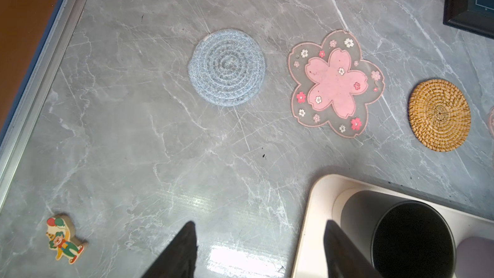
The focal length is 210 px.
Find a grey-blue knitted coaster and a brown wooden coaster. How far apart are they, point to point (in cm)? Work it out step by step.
Grey-blue knitted coaster: at (227, 65), depth ≈ 30.2 cm
Brown wooden coaster: at (439, 107), depth ≈ 33.2 cm
Offset in the image plane ≈ 33.3 cm
Depth offset = 33.2 - 30.2 = 3.0 cm
Distance = √(offset in the image plane² + depth offset²) = √(33.3² + 3.0²) = 33.4 cm
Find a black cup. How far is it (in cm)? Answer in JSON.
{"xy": [399, 232], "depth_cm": 26.4}
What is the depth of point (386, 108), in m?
0.328
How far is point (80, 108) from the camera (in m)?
0.279
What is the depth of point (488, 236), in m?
0.318
